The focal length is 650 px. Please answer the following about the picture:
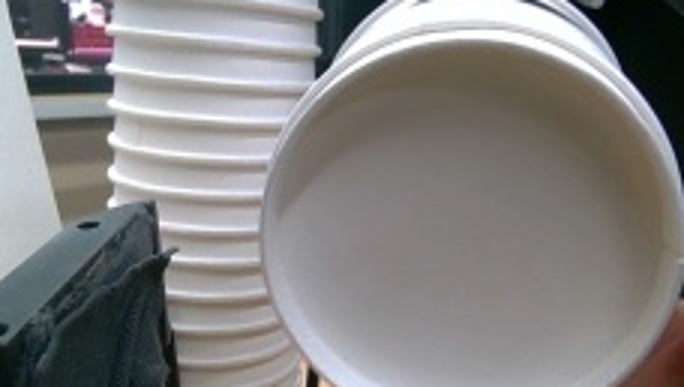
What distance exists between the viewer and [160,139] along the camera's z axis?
250 mm

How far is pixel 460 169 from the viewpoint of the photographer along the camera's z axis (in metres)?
0.078

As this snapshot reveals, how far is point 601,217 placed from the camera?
7.6cm

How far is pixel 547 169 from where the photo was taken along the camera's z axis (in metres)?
0.076

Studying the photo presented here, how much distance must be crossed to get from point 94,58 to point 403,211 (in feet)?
7.047

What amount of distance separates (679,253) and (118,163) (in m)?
0.229

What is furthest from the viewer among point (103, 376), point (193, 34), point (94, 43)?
point (94, 43)

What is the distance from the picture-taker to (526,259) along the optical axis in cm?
7.9

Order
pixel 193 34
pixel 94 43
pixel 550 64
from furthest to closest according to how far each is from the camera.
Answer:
pixel 94 43
pixel 193 34
pixel 550 64

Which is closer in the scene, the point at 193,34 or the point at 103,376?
the point at 103,376

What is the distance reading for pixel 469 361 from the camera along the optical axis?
84 millimetres

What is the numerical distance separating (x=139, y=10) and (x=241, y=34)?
0.124 ft

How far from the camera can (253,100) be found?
0.251 metres

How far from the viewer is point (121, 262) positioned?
0.338 ft

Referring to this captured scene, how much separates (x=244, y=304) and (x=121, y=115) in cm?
8.8

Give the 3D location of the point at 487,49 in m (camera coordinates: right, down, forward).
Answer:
(0.016, -0.016, 0.073)

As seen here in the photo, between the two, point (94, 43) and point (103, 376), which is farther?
point (94, 43)

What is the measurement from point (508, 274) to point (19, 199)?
17.8 cm

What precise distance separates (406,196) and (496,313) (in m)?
0.019

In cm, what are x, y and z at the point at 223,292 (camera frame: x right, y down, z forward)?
(-4.7, 4.0, 26.1)

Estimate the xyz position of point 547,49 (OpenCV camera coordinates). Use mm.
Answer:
(23, -16, 72)

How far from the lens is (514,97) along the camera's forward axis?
0.244ft

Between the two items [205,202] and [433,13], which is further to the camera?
[205,202]
